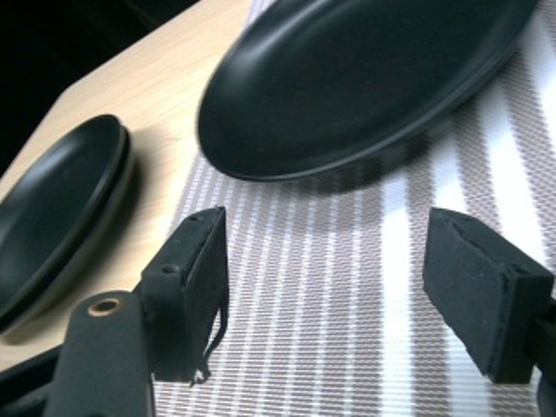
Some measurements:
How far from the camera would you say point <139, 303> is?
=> 69 mm.
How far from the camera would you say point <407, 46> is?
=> 213 mm.
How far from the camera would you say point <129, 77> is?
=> 533 mm.
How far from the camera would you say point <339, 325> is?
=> 149 mm.
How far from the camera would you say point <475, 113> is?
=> 167 mm.
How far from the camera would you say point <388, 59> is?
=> 216 mm.
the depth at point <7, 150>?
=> 1428 mm.
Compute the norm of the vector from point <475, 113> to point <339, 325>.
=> 112 mm.
